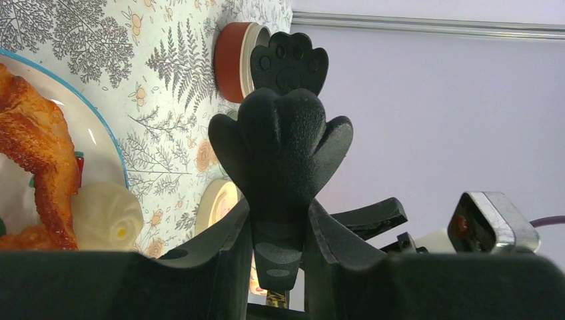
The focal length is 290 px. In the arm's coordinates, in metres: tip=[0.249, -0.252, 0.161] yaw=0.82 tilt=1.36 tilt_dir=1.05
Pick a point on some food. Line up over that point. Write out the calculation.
Food: at (36, 143)
Where the gripper would land: (76, 166)
Error right in the picture ≈ -0.013 m
Error up in the picture ≈ 0.026 m
Picture right, in the arm's axes = (cos(yaw), sin(yaw)) = (cos(0.82), sin(0.82)) = (0.682, 0.731)
Picture up, in the arm's axes = (-sin(yaw), cos(yaw)) = (-0.731, 0.682)
Move = error right × picture right + error up × picture up = -0.013 × (0.682, 0.731) + 0.026 × (-0.731, 0.682) = (-0.028, 0.008) m
Goal = tip + move = (0.249, -0.252) + (-0.028, 0.008) = (0.221, -0.244) m
Distance to move = √((-0.028)² + 0.008²) = 0.029 m
Lined up before moving (within 0.02 m)? 0.029 ≥ 0.02, so no
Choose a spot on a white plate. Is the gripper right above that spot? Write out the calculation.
White plate: at (94, 141)
Where the gripper would land: (76, 166)
Error right in the picture ≈ 0.030 m
Error up in the picture ≈ -0.003 m
Picture right, in the arm's axes = (cos(yaw), sin(yaw)) = (cos(0.82), sin(0.82)) = (0.682, 0.731)
Picture up, in the arm's axes = (-sin(yaw), cos(yaw)) = (-0.731, 0.682)
Move = error right × picture right + error up × picture up = 0.030 × (0.682, 0.731) + (-0.003) × (-0.731, 0.682) = (0.023, 0.020) m
Goal = tip + move = (0.249, -0.252) + (0.023, 0.020) = (0.272, -0.232) m
Distance to move = √(0.023² + 0.020²) = 0.030 m
Lined up (within 0.02 m)? 0.030 ≥ 0.02, so no
